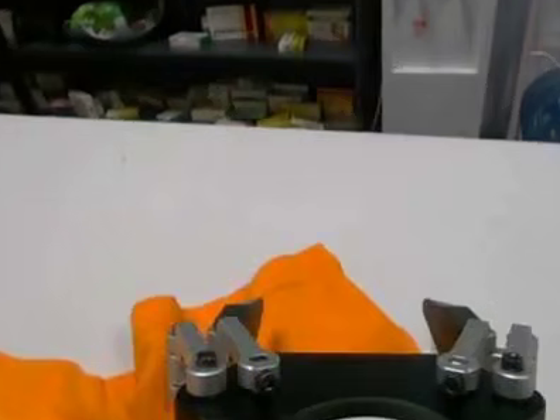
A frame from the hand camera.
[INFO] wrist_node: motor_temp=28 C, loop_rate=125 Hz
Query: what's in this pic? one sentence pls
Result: A two-fingered gripper is over a white table with a crumpled orange cloth on it, and there are dark shelves full of small boxes in the background.
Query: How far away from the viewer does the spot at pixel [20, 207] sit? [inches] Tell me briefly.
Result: 14.9 in or so.
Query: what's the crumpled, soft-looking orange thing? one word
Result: Cloth
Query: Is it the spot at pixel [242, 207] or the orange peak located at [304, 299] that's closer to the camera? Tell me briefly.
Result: The nearer one is the orange peak located at [304, 299].
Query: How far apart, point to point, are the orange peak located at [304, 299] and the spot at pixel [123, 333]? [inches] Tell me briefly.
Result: They're about 4.0 in apart.
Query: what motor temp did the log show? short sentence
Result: The motor temp was 28 C.
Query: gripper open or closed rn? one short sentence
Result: The gripper is open.
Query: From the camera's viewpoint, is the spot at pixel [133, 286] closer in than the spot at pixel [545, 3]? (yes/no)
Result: Yes
